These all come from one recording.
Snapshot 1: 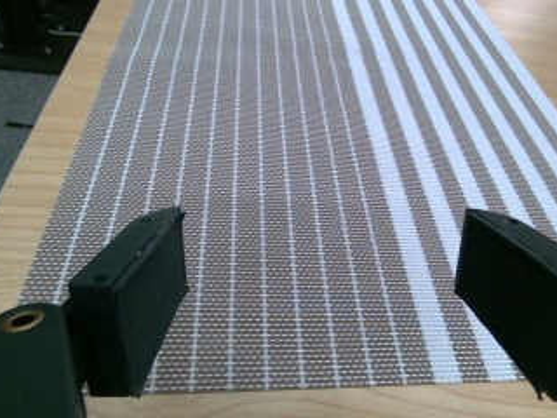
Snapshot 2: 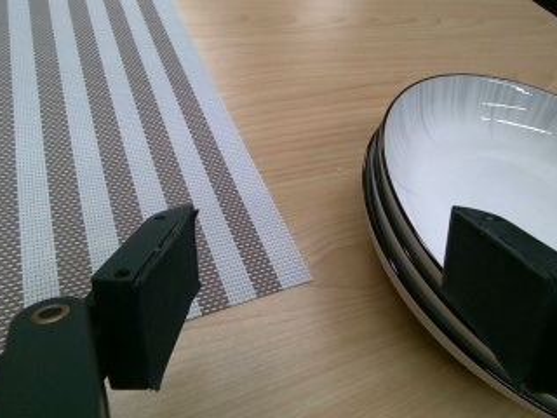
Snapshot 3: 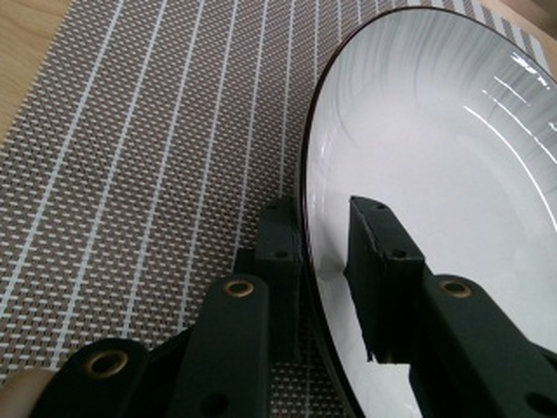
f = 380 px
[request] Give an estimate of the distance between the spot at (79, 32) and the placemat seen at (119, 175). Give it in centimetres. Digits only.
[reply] 4.9
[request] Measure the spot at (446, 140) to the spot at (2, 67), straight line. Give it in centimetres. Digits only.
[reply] 16.9
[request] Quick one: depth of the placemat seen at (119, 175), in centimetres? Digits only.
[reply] 10.6
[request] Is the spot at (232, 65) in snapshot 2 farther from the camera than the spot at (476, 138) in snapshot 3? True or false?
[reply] true
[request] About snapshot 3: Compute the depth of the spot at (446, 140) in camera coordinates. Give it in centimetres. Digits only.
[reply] 17.4
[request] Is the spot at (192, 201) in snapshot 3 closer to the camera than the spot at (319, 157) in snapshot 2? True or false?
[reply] true
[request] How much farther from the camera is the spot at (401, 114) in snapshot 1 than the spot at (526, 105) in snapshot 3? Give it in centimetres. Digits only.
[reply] 4.9
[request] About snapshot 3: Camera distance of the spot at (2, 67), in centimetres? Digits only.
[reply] 10.4
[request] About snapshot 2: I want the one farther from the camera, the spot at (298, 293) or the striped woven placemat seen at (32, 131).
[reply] striped woven placemat seen at (32, 131)
